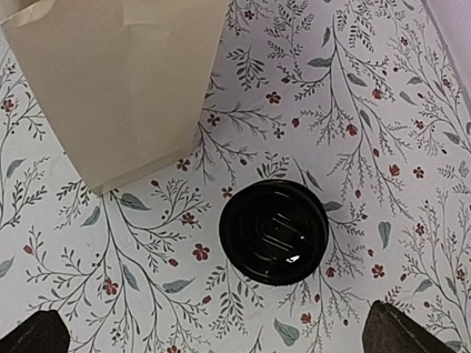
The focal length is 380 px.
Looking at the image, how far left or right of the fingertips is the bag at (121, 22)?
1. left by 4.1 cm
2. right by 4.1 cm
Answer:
1
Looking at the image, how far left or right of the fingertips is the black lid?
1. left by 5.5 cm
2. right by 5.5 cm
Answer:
2
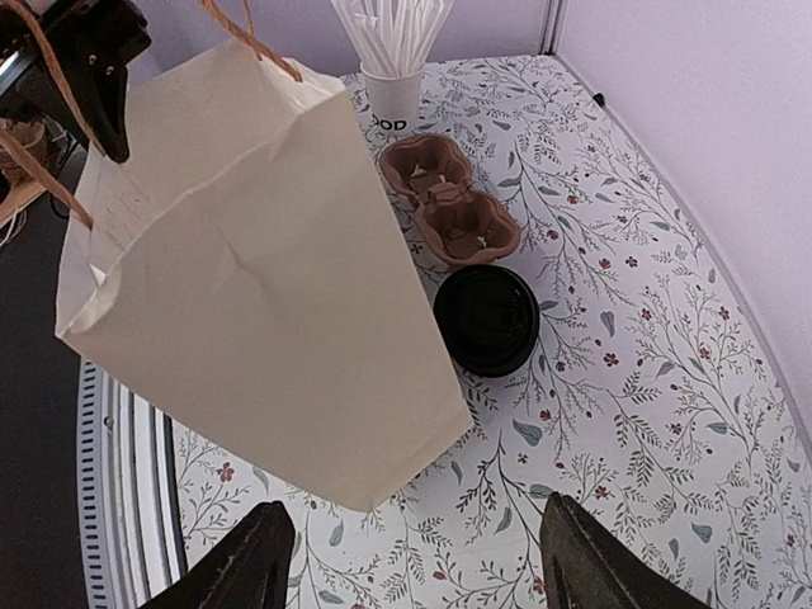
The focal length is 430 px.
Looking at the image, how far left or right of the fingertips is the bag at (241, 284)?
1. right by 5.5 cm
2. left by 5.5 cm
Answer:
2
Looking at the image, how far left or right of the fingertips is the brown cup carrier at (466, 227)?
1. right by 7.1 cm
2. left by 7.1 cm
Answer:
1
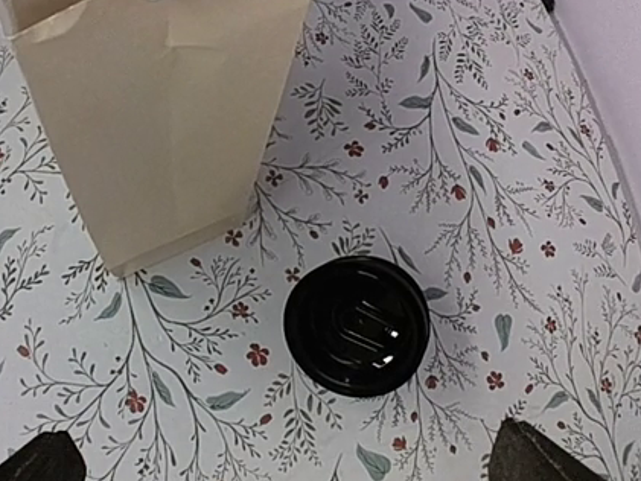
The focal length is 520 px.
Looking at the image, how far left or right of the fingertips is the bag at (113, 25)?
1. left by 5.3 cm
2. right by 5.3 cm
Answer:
1
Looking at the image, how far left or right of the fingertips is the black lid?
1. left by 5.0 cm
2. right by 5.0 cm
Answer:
2
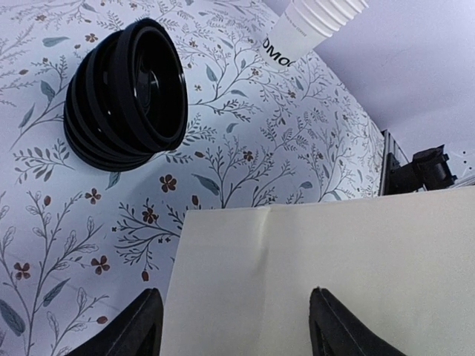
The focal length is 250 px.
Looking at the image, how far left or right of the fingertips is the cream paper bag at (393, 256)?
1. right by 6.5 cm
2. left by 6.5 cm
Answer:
1
